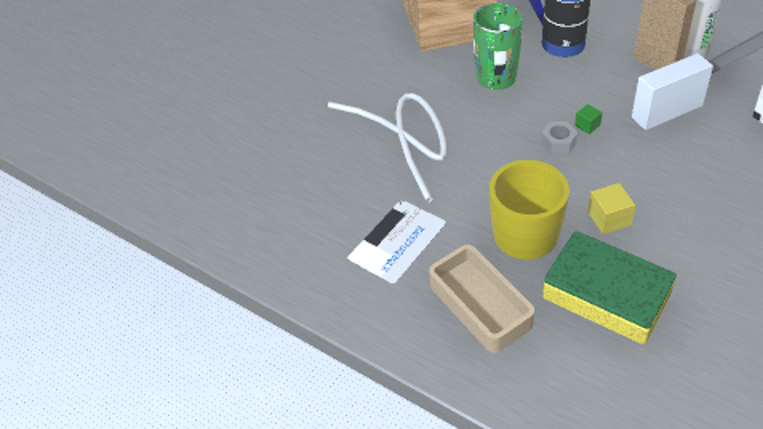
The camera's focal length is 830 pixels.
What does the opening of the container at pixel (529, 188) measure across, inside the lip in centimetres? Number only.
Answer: 6.1
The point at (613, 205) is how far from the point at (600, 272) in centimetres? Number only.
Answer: 7.8
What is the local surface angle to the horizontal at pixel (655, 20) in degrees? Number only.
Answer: 90
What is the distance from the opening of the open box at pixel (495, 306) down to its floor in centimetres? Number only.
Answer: 1.8
